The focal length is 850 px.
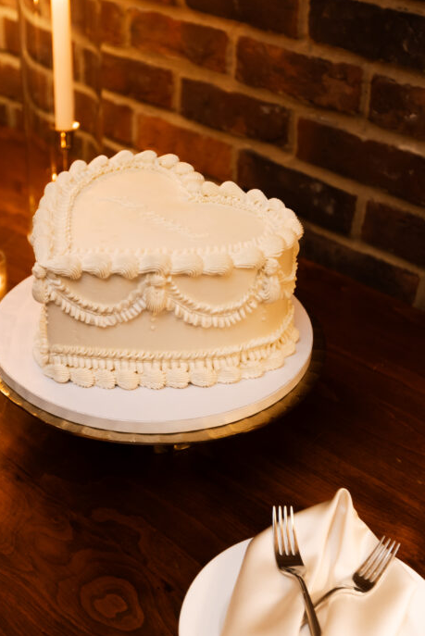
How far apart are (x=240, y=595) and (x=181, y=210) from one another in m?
0.40

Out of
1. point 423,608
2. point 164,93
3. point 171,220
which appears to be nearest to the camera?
point 423,608

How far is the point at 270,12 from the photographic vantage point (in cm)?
121

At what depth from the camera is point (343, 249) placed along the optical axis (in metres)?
1.29

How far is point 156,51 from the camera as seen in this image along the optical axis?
1408 mm

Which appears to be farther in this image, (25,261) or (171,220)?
(25,261)

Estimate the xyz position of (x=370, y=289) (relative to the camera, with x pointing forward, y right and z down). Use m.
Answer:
(1.24, 0.23, -0.04)

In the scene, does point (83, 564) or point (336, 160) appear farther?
point (336, 160)

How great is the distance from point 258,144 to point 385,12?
0.31 m

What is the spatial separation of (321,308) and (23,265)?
1.39 ft

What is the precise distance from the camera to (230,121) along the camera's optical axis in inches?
53.1

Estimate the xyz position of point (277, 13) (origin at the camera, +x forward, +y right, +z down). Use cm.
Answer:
(120, 9, -43)

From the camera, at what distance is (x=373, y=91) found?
115 cm

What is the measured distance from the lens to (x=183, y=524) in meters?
0.84

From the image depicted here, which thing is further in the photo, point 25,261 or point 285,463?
point 25,261

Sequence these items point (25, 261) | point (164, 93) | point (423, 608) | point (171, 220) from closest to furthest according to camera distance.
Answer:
point (423, 608) → point (171, 220) → point (25, 261) → point (164, 93)

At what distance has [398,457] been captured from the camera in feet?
3.05

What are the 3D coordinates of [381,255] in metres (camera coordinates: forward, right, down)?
(1.25, 0.25, -0.09)

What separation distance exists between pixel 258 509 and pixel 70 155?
0.65 meters

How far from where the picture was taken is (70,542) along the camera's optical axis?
0.81 metres

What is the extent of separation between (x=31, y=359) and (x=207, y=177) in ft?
2.10

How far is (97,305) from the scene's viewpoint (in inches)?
32.7

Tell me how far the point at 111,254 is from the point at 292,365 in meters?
0.23
